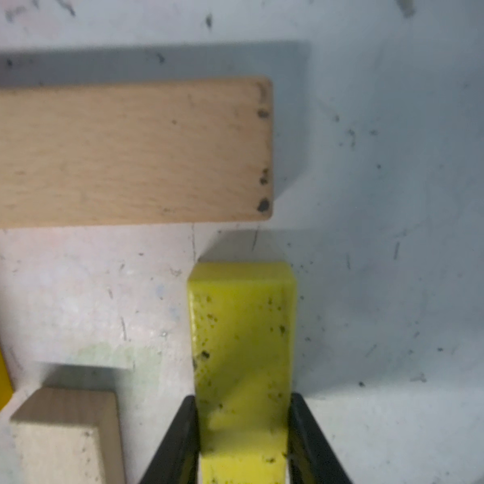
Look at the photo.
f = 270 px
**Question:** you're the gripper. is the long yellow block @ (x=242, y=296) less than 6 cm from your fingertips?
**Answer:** Yes.

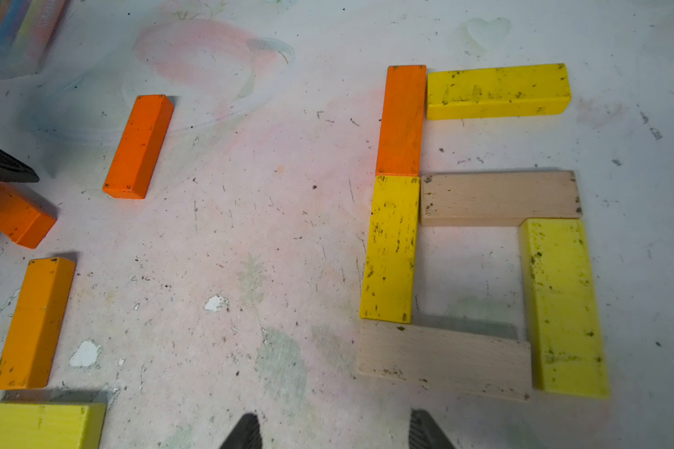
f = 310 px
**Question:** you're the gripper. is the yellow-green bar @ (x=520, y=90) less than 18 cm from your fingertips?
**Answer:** No.

